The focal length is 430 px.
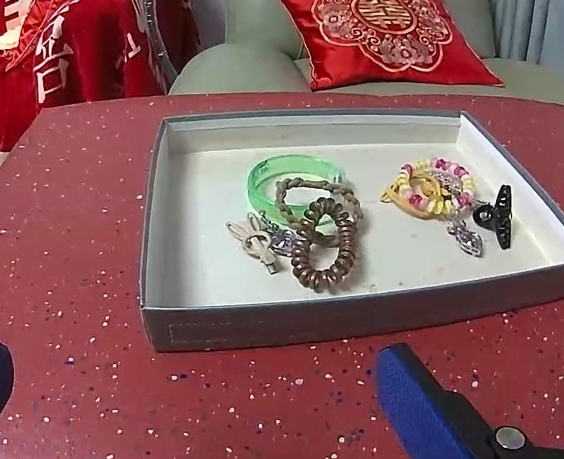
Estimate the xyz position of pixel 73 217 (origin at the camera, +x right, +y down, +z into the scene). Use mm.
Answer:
(-158, -9, 301)

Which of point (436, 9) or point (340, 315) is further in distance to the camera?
point (436, 9)

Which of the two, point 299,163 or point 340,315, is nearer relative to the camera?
point 340,315

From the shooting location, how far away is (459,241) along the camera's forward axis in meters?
0.29

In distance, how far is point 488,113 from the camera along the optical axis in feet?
1.59

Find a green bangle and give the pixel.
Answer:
(270, 170)

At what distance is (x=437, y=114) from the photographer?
0.39m

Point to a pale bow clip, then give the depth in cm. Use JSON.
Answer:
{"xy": [253, 241], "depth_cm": 27.7}

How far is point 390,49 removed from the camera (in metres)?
0.79

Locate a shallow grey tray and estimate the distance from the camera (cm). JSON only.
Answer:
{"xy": [326, 325], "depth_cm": 21.9}

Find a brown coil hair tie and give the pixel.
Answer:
(326, 262)

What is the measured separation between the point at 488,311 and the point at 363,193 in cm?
13.4

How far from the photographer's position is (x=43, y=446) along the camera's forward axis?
167 millimetres

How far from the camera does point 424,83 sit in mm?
785

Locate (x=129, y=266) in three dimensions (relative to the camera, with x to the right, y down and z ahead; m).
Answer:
(-0.098, 0.024, 0.267)

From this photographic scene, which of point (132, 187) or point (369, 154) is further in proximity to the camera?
point (369, 154)

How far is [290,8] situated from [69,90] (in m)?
0.54

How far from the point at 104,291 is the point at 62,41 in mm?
624

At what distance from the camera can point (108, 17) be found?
66.7 centimetres

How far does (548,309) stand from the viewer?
0.25 m

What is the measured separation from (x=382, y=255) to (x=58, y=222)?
0.776 ft
